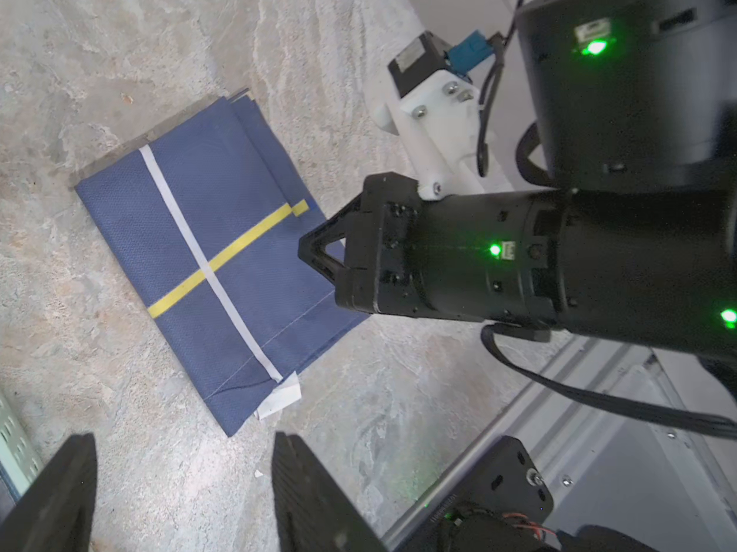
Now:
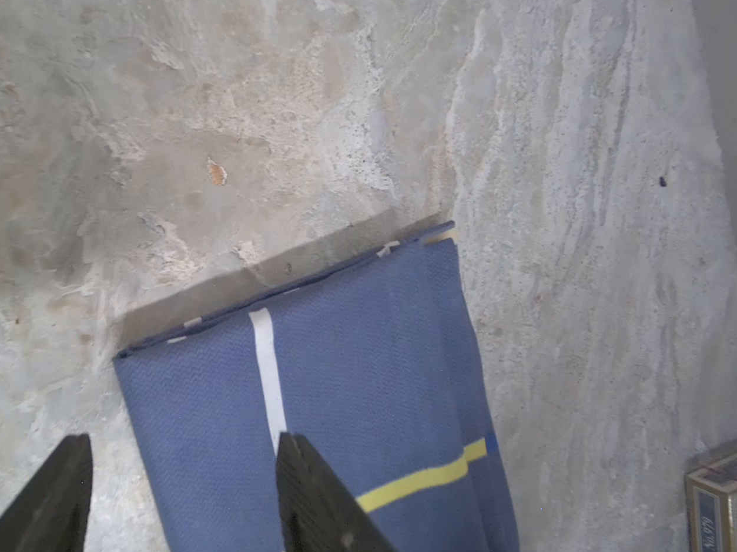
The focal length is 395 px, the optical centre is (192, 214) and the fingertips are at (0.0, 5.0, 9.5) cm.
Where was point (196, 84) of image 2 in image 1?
[108, 57]
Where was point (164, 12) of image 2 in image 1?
[85, 26]
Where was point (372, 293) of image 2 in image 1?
[204, 126]
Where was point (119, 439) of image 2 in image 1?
[97, 240]
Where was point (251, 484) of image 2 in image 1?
[163, 234]
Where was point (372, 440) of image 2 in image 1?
[231, 207]
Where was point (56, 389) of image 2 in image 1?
[59, 215]
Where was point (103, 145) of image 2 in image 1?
[64, 93]
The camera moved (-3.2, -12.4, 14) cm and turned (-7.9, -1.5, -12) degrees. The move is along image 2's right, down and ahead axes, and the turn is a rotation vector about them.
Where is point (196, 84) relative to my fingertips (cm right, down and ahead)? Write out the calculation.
Match in image 1: (108, 57)
Lens distortion: small, but non-square pixels can throw off triangulation
Depth ≈ 16.9 cm
Right of the camera ≈ 0.2 cm
Down from the camera ≈ -5.2 cm
Offset = (right, down, depth) - fingertips = (0.2, -5.2, 16.9) - (0.0, 5.0, 9.5) = (0.2, -10.2, 7.4) cm
Would closing now pinch that exact spot? no
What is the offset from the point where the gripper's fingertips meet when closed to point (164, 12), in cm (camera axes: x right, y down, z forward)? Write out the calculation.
Match in image 1: (85, 26)
Lens distortion: small, but non-square pixels can throw off triangulation
Depth ≈ 16.5 cm
Right of the camera ≈ -1.2 cm
Down from the camera ≈ -7.9 cm
Offset = (right, down, depth) - fingertips = (-1.2, -7.9, 16.5) - (0.0, 5.0, 9.5) = (-1.2, -12.9, 7.0) cm
Would closing now pinch that exact spot? no
